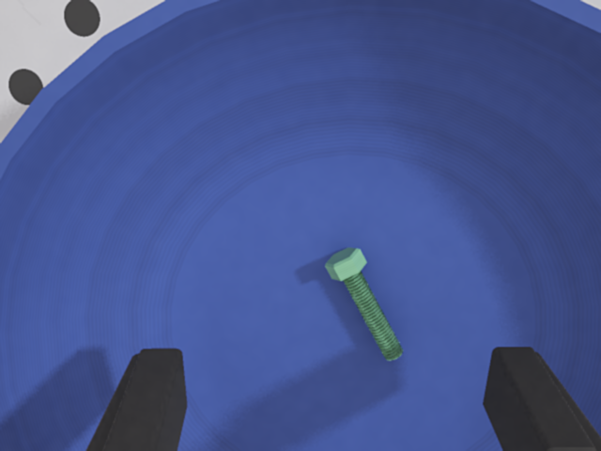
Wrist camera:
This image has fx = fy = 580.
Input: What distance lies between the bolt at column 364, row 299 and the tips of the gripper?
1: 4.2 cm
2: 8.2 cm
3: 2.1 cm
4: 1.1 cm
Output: 3
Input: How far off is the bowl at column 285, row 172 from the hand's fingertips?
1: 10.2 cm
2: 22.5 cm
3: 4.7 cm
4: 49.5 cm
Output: 3
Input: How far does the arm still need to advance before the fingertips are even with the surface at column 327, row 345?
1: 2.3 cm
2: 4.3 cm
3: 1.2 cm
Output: 1
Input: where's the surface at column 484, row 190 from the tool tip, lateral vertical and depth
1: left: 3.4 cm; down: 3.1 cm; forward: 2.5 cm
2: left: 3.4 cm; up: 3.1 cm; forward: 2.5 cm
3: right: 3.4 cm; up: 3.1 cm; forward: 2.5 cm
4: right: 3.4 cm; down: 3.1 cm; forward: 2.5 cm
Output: 3
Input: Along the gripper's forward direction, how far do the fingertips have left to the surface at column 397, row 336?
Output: 2.2 cm
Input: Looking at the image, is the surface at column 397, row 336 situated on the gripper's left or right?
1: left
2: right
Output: 2
